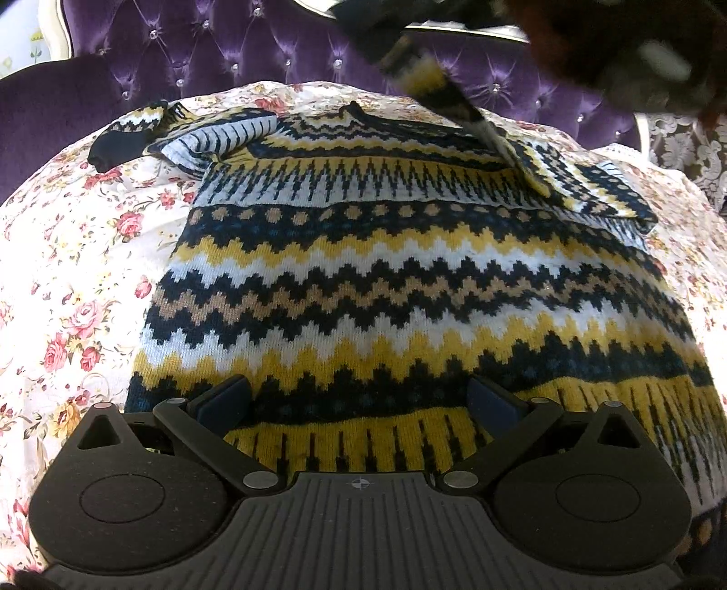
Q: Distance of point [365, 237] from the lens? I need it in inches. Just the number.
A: 7.4
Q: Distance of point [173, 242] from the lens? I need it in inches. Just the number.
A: 7.4
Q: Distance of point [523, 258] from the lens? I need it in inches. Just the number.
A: 7.2
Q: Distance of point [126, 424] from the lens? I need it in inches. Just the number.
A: 2.8
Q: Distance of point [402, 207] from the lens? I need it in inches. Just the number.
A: 8.4
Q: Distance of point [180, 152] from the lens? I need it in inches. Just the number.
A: 8.4
